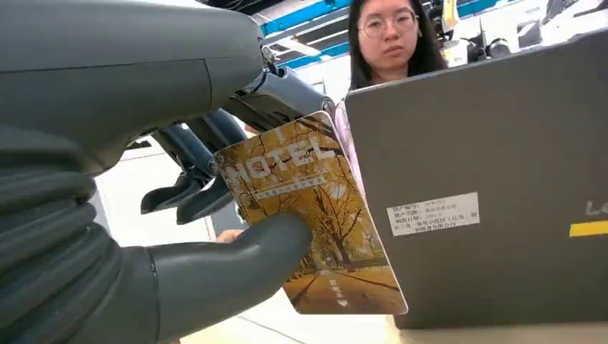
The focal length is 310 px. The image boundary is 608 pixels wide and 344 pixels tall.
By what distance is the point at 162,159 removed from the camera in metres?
0.628

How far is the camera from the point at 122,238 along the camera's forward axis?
544mm

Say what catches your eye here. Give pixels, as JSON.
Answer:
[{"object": "golden hotel card", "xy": [312, 215]}]
